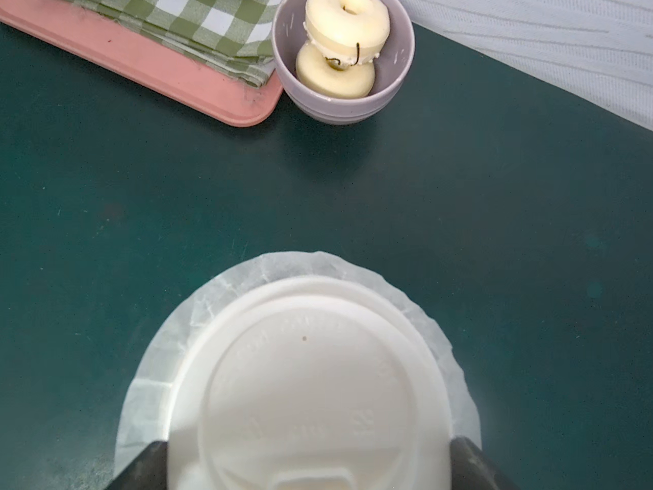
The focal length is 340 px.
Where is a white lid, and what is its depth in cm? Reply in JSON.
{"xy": [310, 419], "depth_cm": 9.8}
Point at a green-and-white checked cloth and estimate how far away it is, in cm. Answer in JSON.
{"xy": [188, 8], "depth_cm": 34.9}
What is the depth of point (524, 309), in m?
0.31
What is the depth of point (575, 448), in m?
0.29
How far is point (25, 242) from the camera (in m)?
0.29
